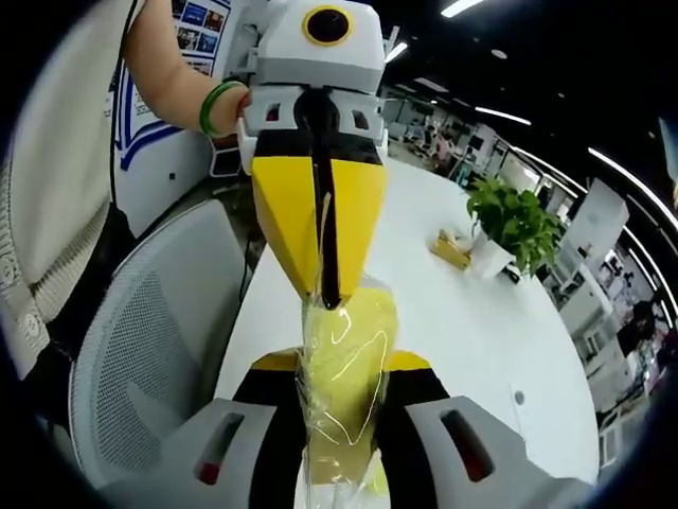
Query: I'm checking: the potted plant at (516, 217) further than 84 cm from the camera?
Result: No
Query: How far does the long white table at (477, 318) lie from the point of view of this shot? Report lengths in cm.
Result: 47.1
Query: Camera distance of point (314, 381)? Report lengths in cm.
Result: 6.2
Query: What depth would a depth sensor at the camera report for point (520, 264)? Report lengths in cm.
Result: 49.6
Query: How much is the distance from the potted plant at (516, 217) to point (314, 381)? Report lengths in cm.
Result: 65.7
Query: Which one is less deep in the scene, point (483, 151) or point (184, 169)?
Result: point (184, 169)
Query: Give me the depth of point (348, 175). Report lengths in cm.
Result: 7.1
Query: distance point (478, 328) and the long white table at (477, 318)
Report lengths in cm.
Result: 3.3
